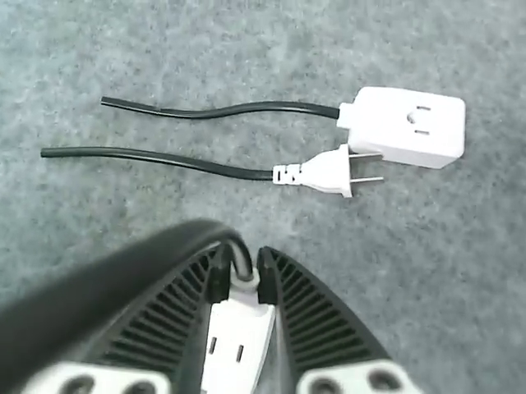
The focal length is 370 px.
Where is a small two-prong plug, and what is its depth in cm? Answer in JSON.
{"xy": [325, 172], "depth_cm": 18.3}
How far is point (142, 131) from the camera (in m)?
0.210
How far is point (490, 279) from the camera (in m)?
0.172
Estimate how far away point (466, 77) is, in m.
0.194
